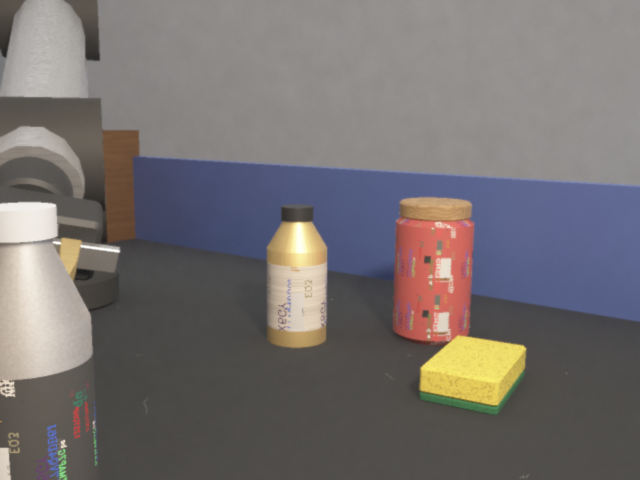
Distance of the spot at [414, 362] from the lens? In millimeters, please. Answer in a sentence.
The distance between the lens and the spot at [414, 362] is 605 mm.
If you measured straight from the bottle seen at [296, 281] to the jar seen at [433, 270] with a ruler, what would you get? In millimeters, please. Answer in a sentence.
A straight line from the bottle seen at [296, 281] to the jar seen at [433, 270] would be 124 mm long.
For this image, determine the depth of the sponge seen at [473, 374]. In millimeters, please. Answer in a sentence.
Along the camera's viewing axis, the sponge seen at [473, 374] is 503 mm out.
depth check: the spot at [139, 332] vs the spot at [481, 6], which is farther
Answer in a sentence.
When the spot at [139, 332] and the spot at [481, 6] are compared by camera distance, the farther is the spot at [481, 6].
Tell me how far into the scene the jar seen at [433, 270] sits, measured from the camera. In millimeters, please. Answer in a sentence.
In camera coordinates, the jar seen at [433, 270] has a depth of 633 mm.
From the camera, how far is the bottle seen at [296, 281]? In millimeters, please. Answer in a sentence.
The bottle seen at [296, 281] lies at roughly 631 mm from the camera.
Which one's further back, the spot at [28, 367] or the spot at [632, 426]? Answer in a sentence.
Of the spot at [28, 367] and the spot at [632, 426], the one sitting further away is the spot at [632, 426].
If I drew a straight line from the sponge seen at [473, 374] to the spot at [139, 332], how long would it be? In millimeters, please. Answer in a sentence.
The 3D distance between the sponge seen at [473, 374] and the spot at [139, 332] comes to 337 mm.
